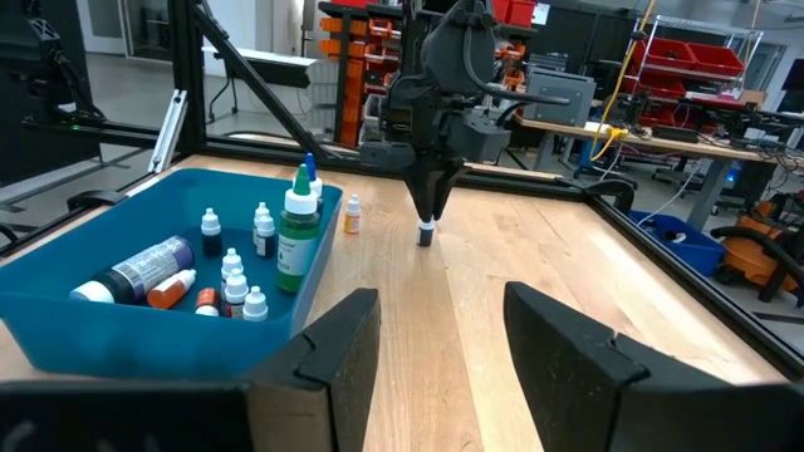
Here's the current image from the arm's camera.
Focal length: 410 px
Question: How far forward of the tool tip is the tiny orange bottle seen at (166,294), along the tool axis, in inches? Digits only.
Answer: 7.3

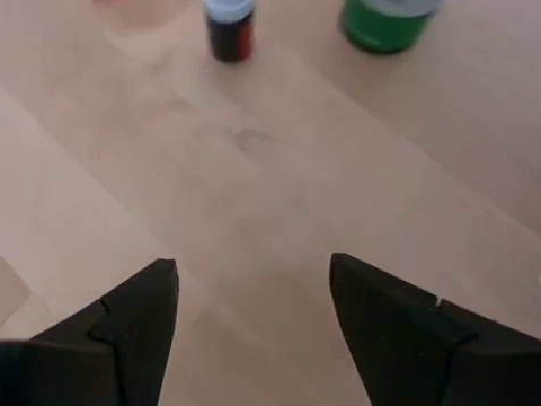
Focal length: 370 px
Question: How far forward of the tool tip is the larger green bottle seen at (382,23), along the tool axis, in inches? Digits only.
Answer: 2.1

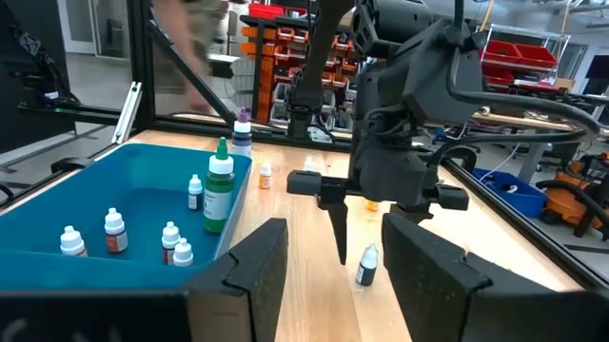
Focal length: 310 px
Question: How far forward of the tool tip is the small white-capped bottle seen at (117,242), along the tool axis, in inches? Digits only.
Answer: 6.9

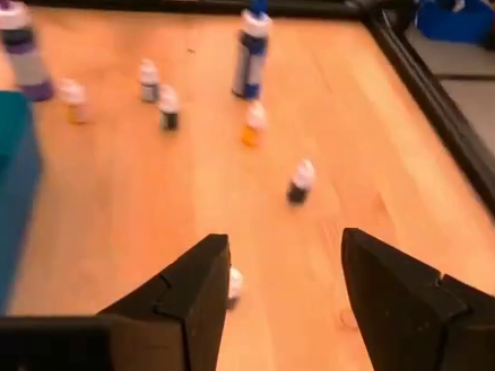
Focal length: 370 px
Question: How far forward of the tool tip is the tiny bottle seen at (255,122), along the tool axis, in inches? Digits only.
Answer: 10.8

